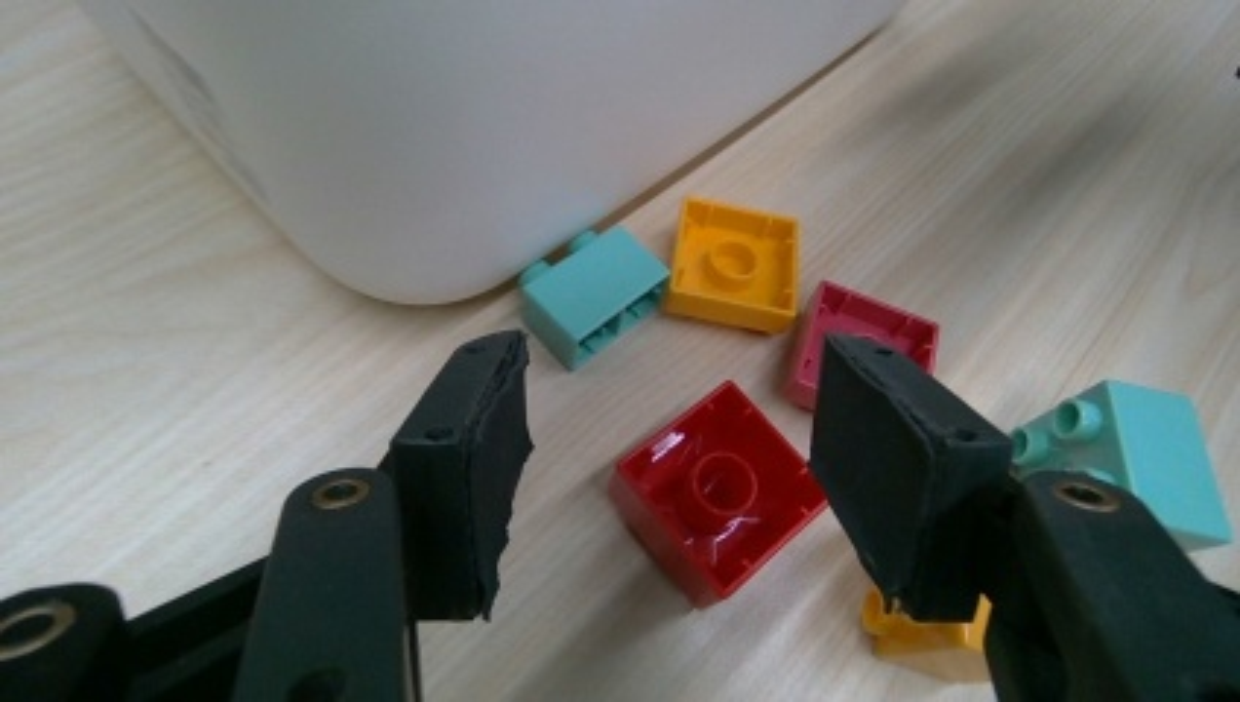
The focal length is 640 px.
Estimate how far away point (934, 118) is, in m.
0.221
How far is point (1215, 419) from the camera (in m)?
0.172
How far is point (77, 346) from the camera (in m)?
0.144
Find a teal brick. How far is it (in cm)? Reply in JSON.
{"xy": [592, 293], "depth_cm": 15.0}
